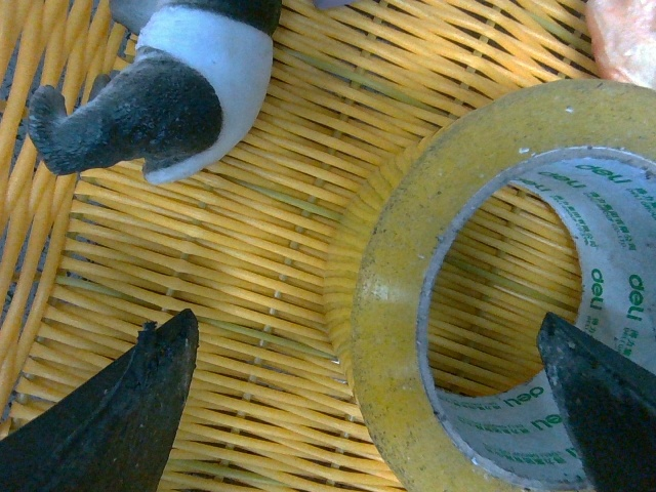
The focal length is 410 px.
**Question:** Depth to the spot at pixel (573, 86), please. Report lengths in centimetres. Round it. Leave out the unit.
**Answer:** 9

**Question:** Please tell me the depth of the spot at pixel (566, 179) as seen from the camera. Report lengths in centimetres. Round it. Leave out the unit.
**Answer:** 12

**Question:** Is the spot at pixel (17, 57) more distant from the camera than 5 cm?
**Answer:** Yes

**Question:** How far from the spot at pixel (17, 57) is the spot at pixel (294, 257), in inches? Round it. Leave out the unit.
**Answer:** 4

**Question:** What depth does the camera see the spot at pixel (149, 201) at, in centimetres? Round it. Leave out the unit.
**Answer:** 12

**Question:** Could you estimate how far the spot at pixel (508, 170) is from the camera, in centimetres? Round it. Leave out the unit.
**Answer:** 9

